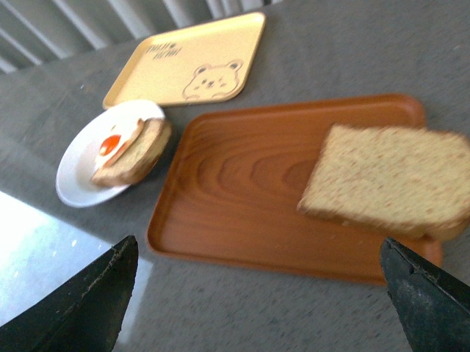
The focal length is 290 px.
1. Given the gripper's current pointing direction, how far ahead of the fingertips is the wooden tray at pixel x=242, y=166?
25.8 centimetres
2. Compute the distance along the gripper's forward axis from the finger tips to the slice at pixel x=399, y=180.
15.8 centimetres
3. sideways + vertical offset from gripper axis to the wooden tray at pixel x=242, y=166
right: 0.1 centimetres; down: 10.5 centimetres
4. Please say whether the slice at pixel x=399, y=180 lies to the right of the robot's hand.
yep
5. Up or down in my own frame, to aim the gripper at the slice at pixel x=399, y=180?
down
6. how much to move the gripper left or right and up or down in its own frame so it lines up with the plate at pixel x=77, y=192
left: 24.7 centimetres; down: 16.7 centimetres
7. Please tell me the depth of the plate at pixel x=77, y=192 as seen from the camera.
43.8 centimetres
